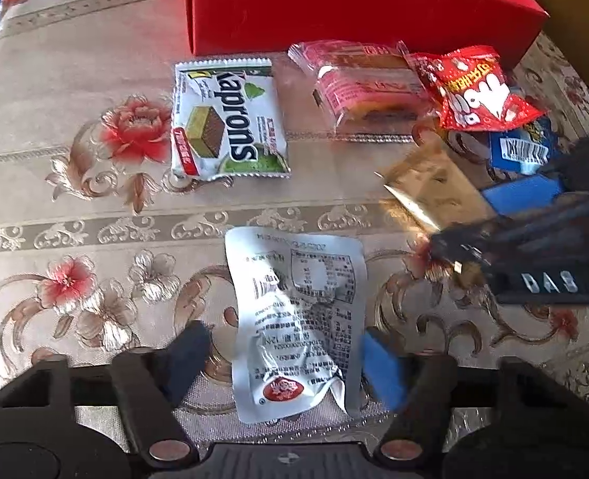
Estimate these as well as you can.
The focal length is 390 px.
<question>depth from camera for pixel (x=401, y=120)</question>
<answer>24cm</answer>
<question>Is the separation between pixel (x=446, y=68) and the camera under 11cm? (Y/N)</question>
<answer>N</answer>
<question>How far into the scene is pixel (x=58, y=41), counting from the camera?</question>
<answer>23cm</answer>
<question>Which one is more distant from the lens: pixel (x=185, y=451) or pixel (x=200, y=300)?</question>
<answer>Pixel (x=200, y=300)</answer>
<question>Camera-to-pixel (x=301, y=43) range?</question>
<answer>24cm</answer>
<question>How far is pixel (x=288, y=203) from me, looking through this camera?</question>
<answer>20cm</answer>
<question>How far is pixel (x=288, y=203) away from pixel (x=200, y=300)?</question>
<answer>7cm</answer>
